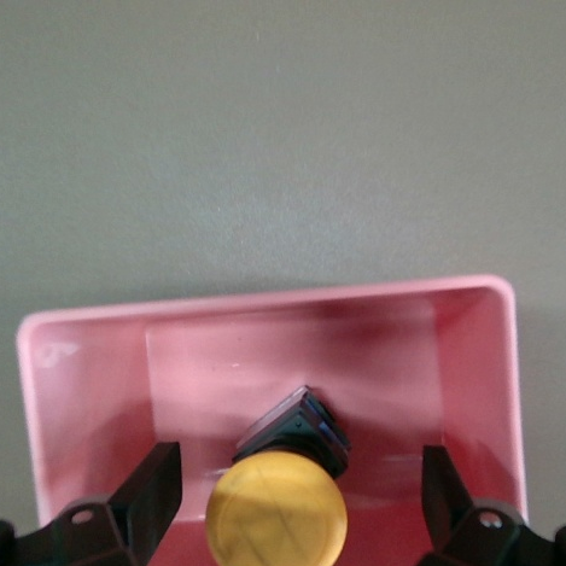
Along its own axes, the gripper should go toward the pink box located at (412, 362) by 4.4 centimetres right and 2.4 centimetres up.
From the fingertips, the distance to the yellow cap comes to 3.9 centimetres.
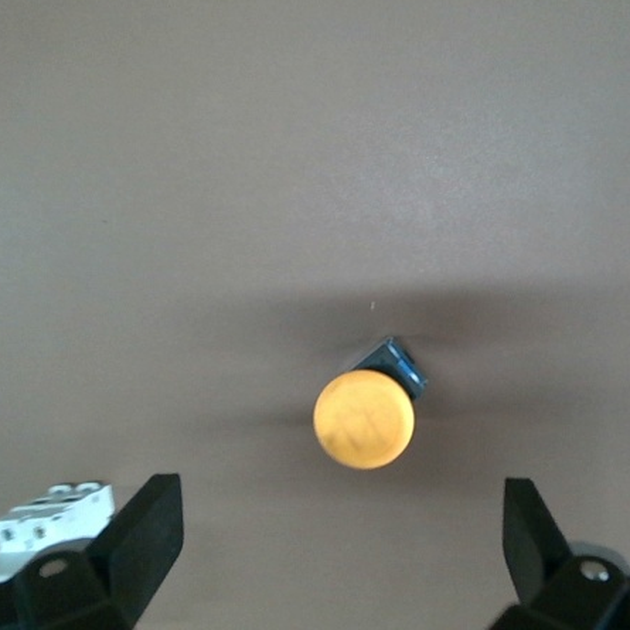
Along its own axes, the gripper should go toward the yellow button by 0.3 centimetres right and 0.9 centimetres up.
